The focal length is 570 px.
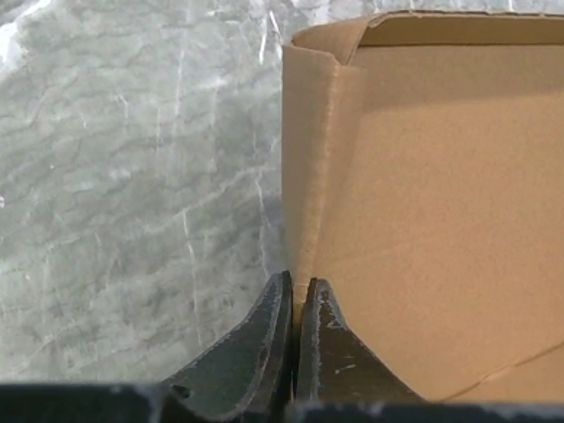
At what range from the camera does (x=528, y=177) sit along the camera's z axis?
0.662 ft

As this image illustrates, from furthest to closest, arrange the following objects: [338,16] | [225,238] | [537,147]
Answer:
[338,16] → [225,238] → [537,147]

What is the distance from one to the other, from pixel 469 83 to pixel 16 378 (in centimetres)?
16.8

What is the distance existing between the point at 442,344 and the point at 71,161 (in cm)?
14.8

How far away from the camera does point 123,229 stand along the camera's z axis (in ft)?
0.681

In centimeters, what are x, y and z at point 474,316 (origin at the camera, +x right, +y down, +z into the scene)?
(7.2, 3.9, 20.7)

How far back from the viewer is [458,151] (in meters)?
0.181

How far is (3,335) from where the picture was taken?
183 mm

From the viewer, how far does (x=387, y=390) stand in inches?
3.03

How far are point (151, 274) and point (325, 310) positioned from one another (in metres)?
0.107

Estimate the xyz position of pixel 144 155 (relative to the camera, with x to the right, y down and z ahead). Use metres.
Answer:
(-0.052, -0.021, 0.219)

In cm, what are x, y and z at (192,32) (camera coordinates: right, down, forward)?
(-3.8, -7.6, 24.5)

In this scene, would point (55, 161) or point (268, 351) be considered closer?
point (268, 351)

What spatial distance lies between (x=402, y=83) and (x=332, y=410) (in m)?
0.142

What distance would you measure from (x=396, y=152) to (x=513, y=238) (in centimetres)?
7.2

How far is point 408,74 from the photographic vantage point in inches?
6.40

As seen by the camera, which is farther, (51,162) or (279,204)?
(279,204)

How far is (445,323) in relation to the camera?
200 mm

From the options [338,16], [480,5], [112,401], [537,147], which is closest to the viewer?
[112,401]

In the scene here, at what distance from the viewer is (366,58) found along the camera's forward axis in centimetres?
15.4

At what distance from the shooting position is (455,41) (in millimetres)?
163

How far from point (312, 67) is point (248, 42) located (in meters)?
0.142
